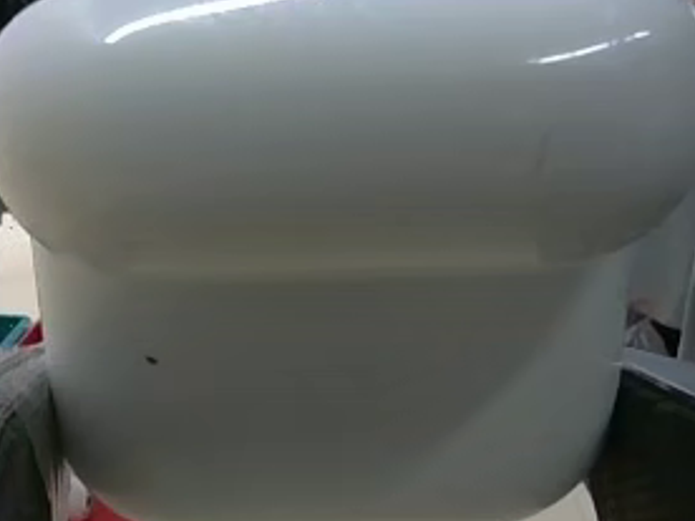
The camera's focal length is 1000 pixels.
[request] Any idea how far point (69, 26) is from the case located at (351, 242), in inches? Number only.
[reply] 1.0
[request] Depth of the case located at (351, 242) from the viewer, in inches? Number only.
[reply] 3.0
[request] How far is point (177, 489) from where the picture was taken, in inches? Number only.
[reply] 3.5
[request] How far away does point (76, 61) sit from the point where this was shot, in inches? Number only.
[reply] 2.8
